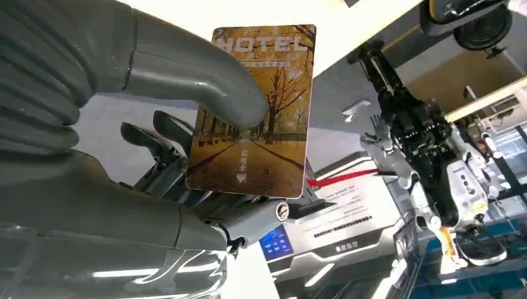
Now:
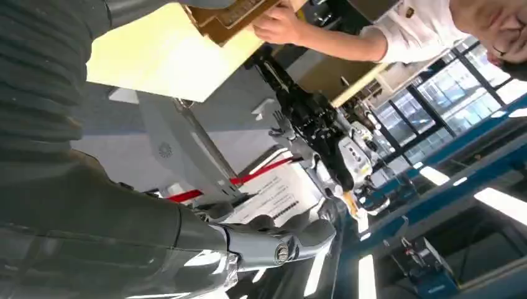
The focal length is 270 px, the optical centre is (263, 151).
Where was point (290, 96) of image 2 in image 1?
[395, 100]
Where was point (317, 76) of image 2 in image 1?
[431, 82]
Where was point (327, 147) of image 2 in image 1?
[430, 168]
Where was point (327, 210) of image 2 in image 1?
[405, 235]
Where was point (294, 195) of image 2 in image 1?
[368, 209]
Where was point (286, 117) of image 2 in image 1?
[385, 124]
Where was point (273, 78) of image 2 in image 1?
[378, 77]
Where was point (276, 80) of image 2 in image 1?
[381, 80]
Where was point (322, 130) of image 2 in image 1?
[428, 146]
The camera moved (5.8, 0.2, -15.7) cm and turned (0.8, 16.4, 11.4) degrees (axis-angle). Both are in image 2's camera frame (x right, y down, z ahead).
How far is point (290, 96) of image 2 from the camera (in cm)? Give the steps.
Match in image 1: (395, 100)
Lens distortion: small
With the camera's turn undone = (395, 100) rotated by (-0.8, -16.4, -11.4) degrees = (298, 92)
Shift in x = 298 - 290 = 8 px, too small to triangulate
Estimated depth ~ 233.1 cm
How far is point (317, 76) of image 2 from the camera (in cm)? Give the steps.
Match in image 1: (431, 82)
Lens distortion: small
With the camera's turn undone = (431, 82) rotated by (-0.8, -16.4, -11.4) degrees = (324, 73)
Shift in x = 324 - 317 = 7 px, too small to triangulate
Estimated depth ~ 308.2 cm
